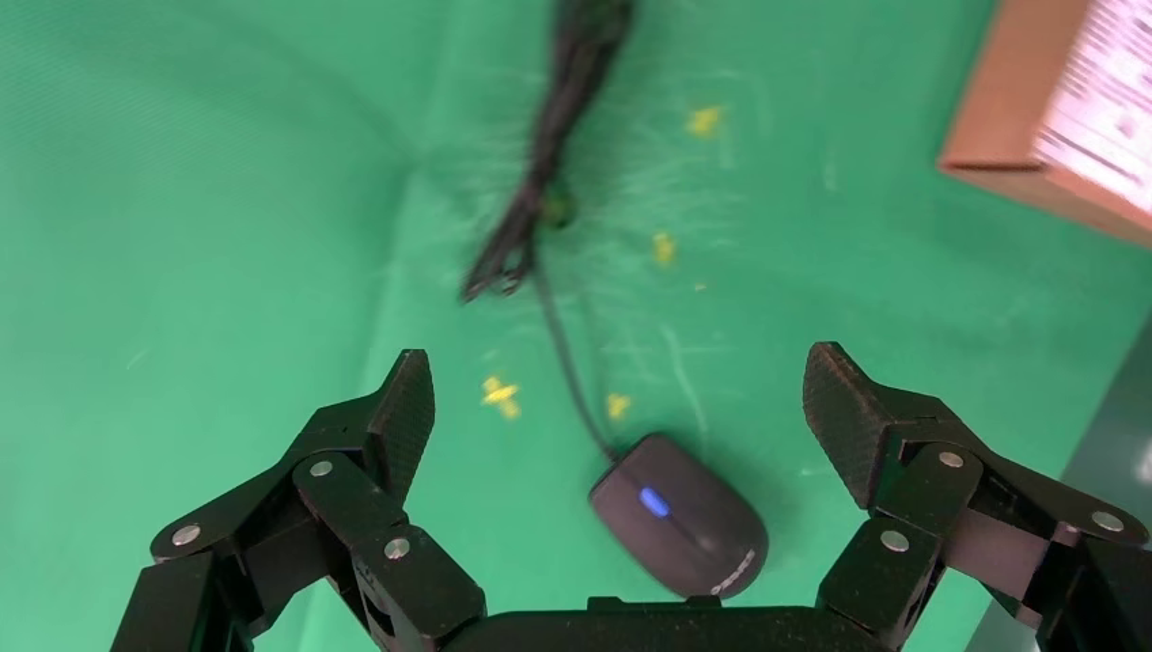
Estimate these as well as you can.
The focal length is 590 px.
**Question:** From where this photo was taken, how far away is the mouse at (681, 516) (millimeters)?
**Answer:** 292 mm.

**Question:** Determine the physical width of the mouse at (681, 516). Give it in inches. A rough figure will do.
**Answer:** 2 in.

